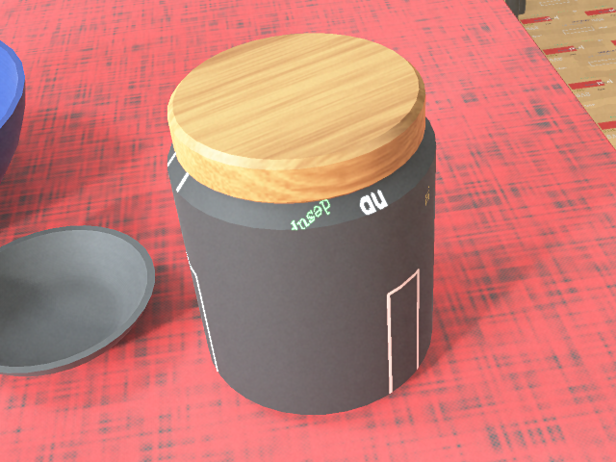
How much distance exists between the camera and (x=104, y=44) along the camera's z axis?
53.1cm

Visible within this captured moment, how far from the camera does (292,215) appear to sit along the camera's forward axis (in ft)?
0.763

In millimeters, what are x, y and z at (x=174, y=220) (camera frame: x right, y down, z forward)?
(-61, -5, 383)

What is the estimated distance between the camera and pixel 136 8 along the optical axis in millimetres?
570

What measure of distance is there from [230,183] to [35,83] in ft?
1.020

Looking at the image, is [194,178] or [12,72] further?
[12,72]

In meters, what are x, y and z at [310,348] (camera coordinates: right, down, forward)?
(0.001, 0.037, 0.263)

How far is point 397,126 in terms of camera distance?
9.15 inches

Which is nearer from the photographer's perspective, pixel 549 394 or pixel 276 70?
pixel 276 70

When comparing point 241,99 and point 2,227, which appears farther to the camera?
point 2,227

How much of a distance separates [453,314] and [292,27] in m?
0.269

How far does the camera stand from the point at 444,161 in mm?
403

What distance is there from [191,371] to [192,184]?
93 millimetres

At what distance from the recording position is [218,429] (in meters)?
0.290

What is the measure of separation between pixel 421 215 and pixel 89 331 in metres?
0.147

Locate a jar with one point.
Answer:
(308,218)

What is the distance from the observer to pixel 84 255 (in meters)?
0.353

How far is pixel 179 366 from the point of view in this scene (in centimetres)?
31.4
